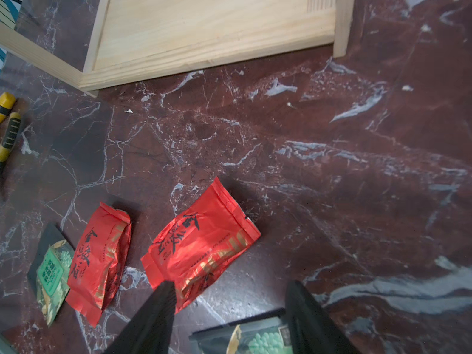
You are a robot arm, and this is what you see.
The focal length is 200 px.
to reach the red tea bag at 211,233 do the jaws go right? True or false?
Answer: false
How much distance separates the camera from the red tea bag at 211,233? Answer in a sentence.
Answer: Seen from the camera, the red tea bag at 211,233 lies at a depth of 15.1 cm.
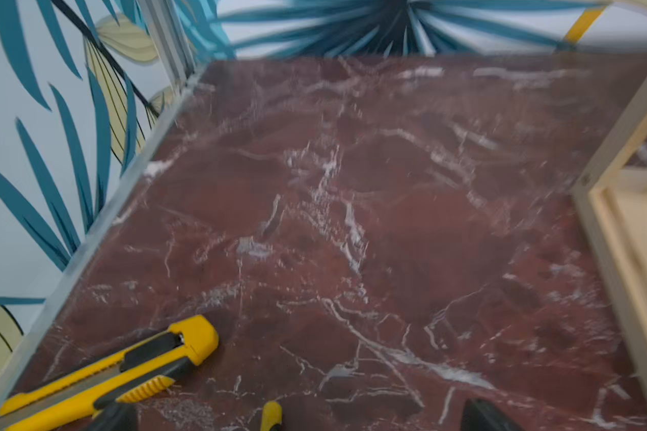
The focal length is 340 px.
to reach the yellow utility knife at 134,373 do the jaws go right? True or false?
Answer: false
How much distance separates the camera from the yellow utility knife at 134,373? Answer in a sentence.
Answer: Seen from the camera, the yellow utility knife at 134,373 lies at a depth of 21.4 cm.
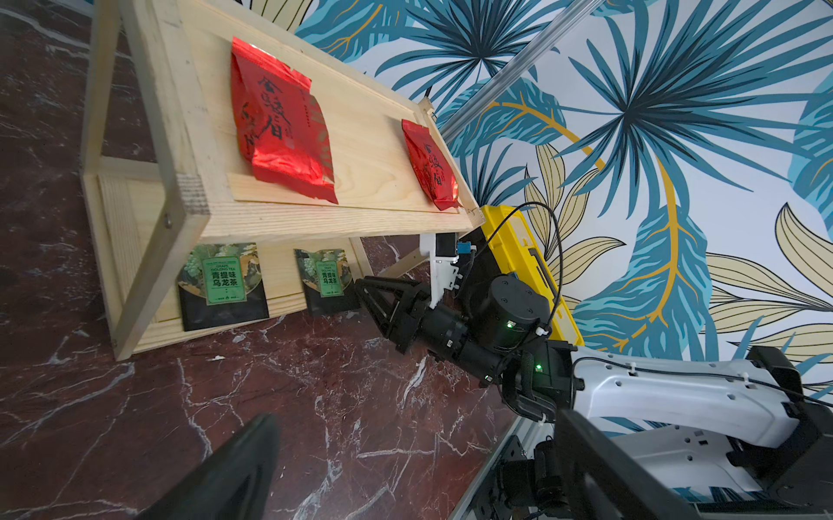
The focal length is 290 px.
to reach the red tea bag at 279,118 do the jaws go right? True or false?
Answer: false
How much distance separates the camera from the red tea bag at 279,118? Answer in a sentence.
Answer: Seen from the camera, the red tea bag at 279,118 lies at a depth of 17.7 cm.
